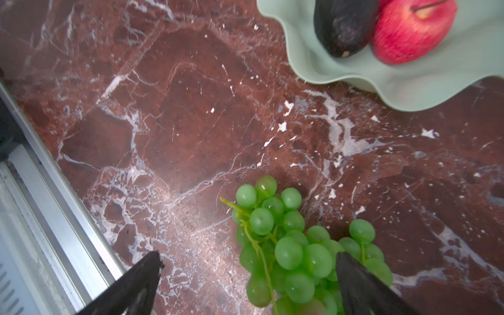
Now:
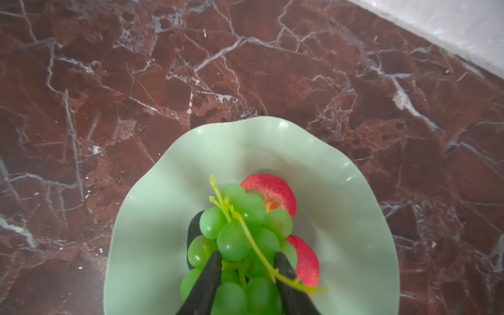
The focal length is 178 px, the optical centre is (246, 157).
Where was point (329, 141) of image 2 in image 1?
out of view
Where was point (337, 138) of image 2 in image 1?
out of view
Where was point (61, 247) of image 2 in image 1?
[191, 21]
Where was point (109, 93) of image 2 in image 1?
out of view
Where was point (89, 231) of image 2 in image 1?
[215, 11]
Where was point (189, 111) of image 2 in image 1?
out of view
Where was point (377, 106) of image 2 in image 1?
out of view
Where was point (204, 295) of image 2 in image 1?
on the gripper
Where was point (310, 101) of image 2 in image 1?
out of view
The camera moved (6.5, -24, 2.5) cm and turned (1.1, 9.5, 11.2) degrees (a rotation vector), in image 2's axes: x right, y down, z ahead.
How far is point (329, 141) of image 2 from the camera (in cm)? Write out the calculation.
In image 1: out of view, so can't triangulate
Depth ≈ 22.2 cm
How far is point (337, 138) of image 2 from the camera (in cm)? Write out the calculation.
In image 1: out of view, so can't triangulate
Depth ≈ 22.3 cm
